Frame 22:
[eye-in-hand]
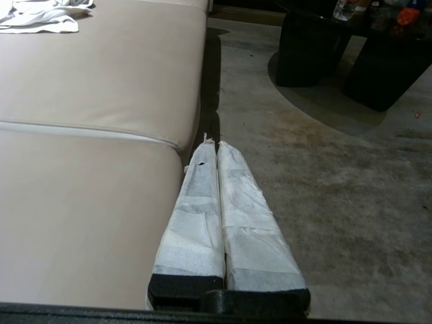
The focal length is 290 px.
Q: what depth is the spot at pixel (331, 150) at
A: 1.252 m.
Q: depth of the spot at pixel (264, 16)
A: 2.324 m.
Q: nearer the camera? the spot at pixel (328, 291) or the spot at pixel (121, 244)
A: The spot at pixel (121, 244).
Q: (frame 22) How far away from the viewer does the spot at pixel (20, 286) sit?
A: 0.281 m.
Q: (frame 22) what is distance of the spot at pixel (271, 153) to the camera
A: 1.186 m.
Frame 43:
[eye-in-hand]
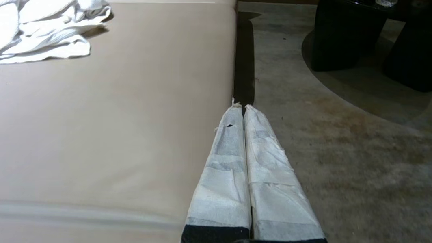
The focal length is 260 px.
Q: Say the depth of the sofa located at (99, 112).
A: 0.467 m.
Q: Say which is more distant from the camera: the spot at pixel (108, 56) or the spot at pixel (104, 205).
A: The spot at pixel (108, 56).
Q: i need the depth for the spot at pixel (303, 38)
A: 1.599 m.
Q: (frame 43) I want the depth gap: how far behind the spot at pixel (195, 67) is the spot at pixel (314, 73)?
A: 0.767 m.
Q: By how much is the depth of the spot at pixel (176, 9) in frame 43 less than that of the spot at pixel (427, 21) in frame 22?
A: 0.412 m.
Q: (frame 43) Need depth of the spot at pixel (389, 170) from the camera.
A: 0.909 m.
